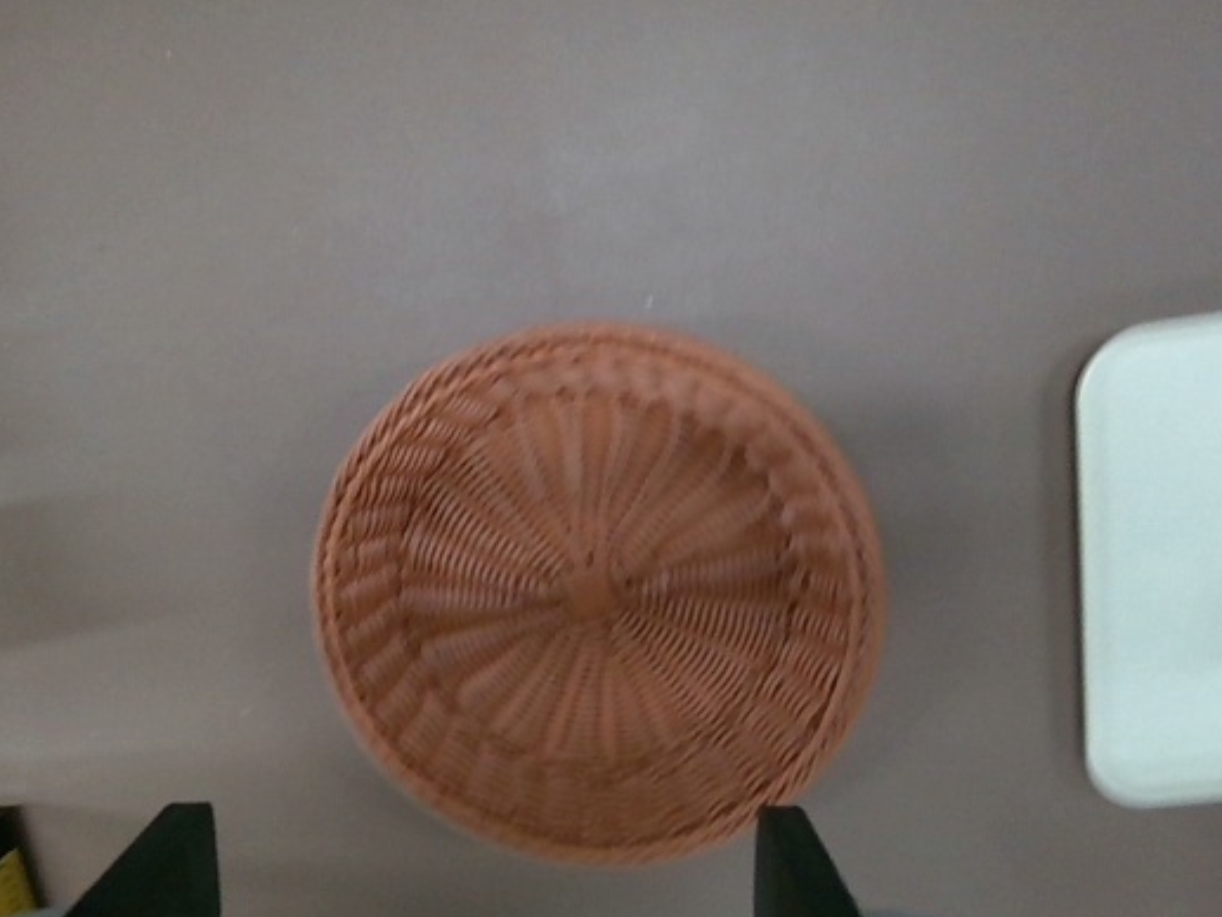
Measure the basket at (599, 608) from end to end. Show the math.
True size: about 28.9 cm
Edges: (315, 592), (882, 592)
Size in pixels = 882 - 315 = 567 px
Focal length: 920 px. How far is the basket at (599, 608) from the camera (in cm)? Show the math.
Depth = focal length * true size / size in pixels = 920 * 28.9 / 567 = 46.9 cm
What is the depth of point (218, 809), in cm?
58.4
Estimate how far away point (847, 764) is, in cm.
53.5
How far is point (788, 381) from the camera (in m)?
0.49
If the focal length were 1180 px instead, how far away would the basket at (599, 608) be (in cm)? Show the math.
Depth = focal length * true size / size in pixels = 1180 * 28.9 / 567 = 60.1 cm
